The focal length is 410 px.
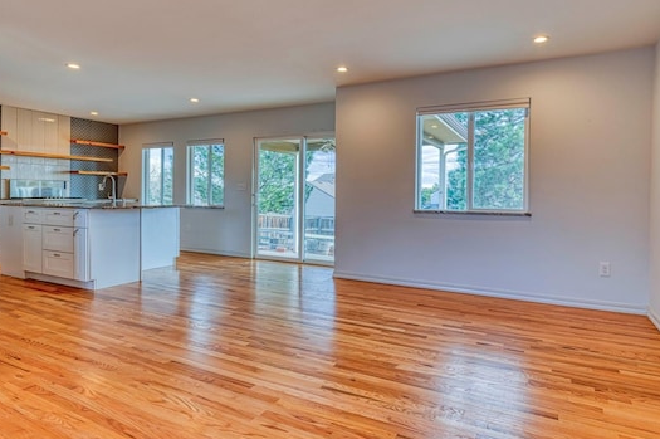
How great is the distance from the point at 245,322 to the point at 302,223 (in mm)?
3085

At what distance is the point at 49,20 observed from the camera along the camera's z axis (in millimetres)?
3265

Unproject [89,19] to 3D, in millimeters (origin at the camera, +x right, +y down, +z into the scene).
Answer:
(-1886, -1575, 3235)

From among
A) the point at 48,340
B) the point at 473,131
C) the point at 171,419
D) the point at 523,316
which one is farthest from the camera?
the point at 473,131

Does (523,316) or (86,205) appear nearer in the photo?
(523,316)

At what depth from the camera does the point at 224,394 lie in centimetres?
220

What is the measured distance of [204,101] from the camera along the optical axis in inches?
244

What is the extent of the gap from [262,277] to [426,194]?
7.59 ft

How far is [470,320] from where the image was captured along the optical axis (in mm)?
3490

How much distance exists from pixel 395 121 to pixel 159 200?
528cm

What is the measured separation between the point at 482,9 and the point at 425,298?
2.69 meters

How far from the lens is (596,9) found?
112 inches

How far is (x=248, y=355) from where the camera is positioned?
8.92 feet

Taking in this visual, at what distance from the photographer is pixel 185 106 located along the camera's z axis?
658 cm

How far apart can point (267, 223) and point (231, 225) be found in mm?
697

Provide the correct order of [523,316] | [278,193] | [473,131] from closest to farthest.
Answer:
[523,316] < [473,131] < [278,193]

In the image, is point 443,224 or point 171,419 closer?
point 171,419

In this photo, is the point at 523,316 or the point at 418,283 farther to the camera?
the point at 418,283

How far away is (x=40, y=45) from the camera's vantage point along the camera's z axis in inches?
152

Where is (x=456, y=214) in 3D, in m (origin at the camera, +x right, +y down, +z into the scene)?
(1.39, -0.06, 4.45)

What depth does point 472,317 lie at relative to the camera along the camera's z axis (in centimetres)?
356

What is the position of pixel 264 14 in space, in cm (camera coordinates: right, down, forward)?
(-49, -155, 307)

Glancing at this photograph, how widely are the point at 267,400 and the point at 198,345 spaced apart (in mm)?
973
